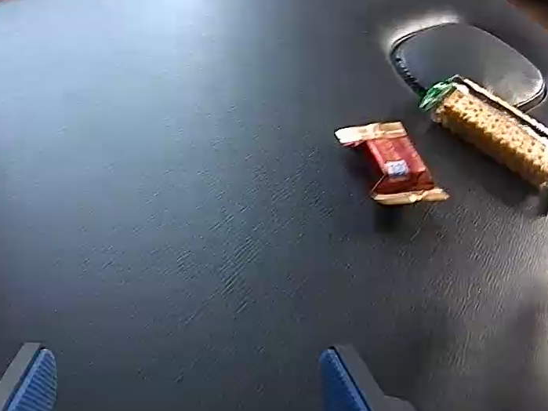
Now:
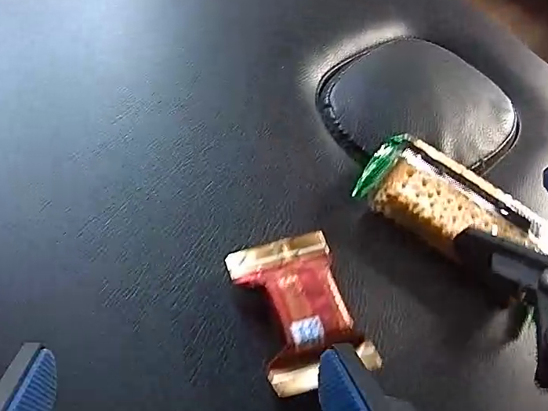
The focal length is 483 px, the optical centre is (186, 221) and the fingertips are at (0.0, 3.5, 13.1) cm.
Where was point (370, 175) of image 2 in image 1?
[430, 98]
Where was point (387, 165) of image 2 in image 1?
[443, 92]
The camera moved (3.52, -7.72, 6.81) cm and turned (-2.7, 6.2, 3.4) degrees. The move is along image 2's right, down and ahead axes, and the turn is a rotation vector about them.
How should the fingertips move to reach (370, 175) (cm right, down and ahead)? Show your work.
In image 1: (430, 98)
Lens distortion: too large to triangulate
Depth ≈ 21.0 cm
Right of the camera ≈ 8.4 cm
Down from the camera ≈ -2.1 cm
Offset = (right, down, depth) - fingertips = (8.4, -2.1, 21.0) - (0.0, 3.5, 13.1) = (8.4, -5.6, 7.9) cm
If I closed now, would that point be between the fingertips? no
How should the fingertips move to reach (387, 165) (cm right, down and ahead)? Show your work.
In image 1: (443, 92)
Lens distortion: too large to triangulate
Depth ≈ 20.9 cm
Right of the camera ≈ 9.3 cm
Down from the camera ≈ -2.6 cm
Offset = (right, down, depth) - fingertips = (9.3, -2.6, 20.9) - (0.0, 3.5, 13.1) = (9.3, -6.1, 7.8) cm
If I closed now, would that point be between the fingertips? no
